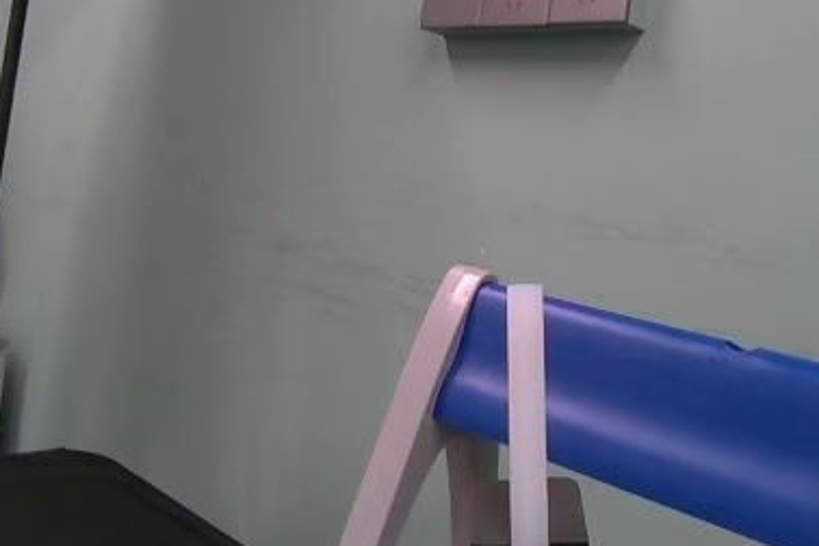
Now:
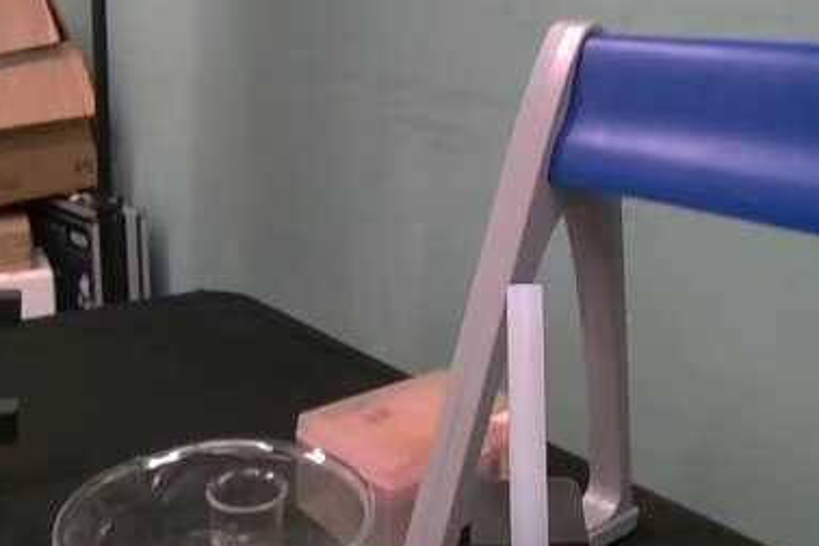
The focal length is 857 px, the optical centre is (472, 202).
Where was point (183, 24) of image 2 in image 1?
[81, 156]
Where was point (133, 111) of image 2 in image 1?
[13, 237]
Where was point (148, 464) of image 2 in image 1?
out of view
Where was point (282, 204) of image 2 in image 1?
[158, 352]
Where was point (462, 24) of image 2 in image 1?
[364, 202]
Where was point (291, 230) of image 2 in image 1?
[163, 380]
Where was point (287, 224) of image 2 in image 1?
[159, 373]
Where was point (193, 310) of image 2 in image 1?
[51, 474]
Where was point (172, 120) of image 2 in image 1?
[53, 249]
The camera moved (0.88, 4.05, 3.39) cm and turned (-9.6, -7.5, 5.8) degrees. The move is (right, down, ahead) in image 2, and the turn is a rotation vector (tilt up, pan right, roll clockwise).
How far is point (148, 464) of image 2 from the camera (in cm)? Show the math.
Match in image 1: out of view, so can't triangulate
Estimated depth: about 29.2 cm
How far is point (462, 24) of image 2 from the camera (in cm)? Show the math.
Match in image 1: (364, 202)
Lens distortion: small
Without the rotation = (364, 202) rotated by (9.6, 7.5, -5.8) degrees = (469, 63)
Disparity in y = 63 - 24 = 39 px
Pixels from centre = 63 - 202 = -139 px
Depth = (focal length * move down - pixels from centre * move ahead) / disparity = (857 * 4.05 - (-139) * 3.39) / 39 = (3470.85 - (-471.21)) / 39 = 3942.06 / 39 = 101.1 cm
